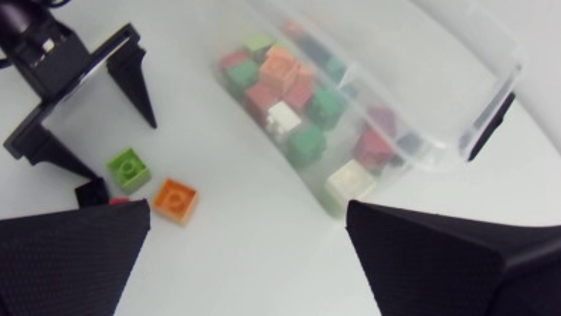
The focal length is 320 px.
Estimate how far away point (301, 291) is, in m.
0.249
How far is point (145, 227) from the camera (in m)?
0.107
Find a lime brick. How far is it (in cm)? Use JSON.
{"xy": [129, 167], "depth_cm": 29.3}
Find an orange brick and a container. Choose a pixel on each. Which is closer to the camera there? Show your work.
Orange brick: pixel (176, 197), depth ≈ 27.9 cm
Container: pixel (378, 36), depth ≈ 32.3 cm
Comparison: 27.9 < 32.3
Closer to the camera: orange brick
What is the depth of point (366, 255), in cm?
9.0
